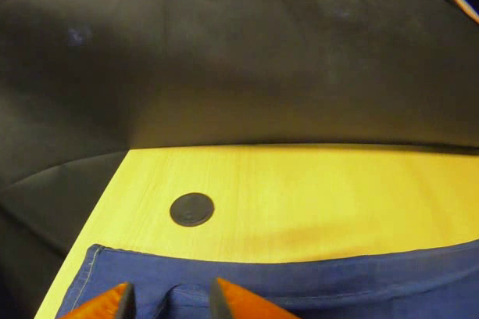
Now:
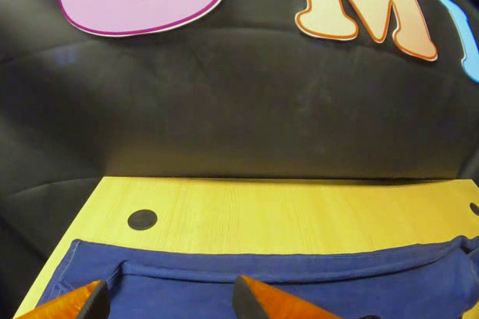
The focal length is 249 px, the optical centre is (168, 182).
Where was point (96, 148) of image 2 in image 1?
[118, 109]
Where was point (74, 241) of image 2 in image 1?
[92, 249]
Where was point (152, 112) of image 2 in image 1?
[197, 48]
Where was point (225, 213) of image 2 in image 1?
[311, 195]
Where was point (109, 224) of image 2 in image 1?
[143, 218]
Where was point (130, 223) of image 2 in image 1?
[174, 215]
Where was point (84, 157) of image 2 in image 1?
[102, 125]
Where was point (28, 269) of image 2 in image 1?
[42, 269]
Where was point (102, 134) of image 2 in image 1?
[123, 89]
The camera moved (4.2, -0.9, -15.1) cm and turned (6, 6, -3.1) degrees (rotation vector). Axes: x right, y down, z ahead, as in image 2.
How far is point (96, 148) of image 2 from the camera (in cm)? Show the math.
Same point in image 1: (118, 109)
Lens distortion: too large to triangulate
Depth ≈ 50.1 cm
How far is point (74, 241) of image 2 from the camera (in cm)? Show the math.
Same point in image 1: (92, 249)
Lens distortion: too large to triangulate
Depth ≈ 41.4 cm
